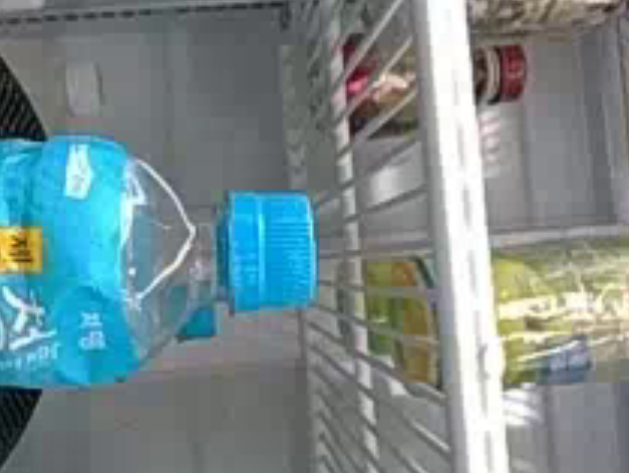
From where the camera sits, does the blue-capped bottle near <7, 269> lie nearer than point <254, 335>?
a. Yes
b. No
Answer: a
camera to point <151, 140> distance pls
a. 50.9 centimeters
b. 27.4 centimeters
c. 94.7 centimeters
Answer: a
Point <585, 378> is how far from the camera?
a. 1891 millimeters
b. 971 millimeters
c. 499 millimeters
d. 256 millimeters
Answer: d
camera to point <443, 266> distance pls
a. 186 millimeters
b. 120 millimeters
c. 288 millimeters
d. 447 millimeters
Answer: a
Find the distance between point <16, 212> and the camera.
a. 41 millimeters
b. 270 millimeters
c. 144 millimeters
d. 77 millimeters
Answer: c
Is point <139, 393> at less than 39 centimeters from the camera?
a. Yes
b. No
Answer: b
